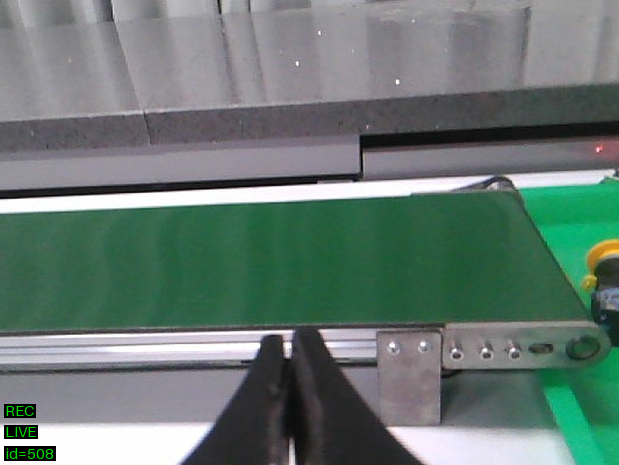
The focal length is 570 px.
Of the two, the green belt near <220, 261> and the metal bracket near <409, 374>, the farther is the green belt.
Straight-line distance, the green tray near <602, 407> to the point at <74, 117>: 49.7 cm.
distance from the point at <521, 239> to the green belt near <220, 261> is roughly 18.5 cm
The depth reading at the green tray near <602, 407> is 30.9 cm.
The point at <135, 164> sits 58.3 cm from the camera.
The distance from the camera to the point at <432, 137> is 55.5 cm.
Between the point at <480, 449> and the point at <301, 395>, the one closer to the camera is the point at <301, 395>.
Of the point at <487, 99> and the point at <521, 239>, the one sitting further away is the point at <487, 99>.
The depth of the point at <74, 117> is 54.9 cm.
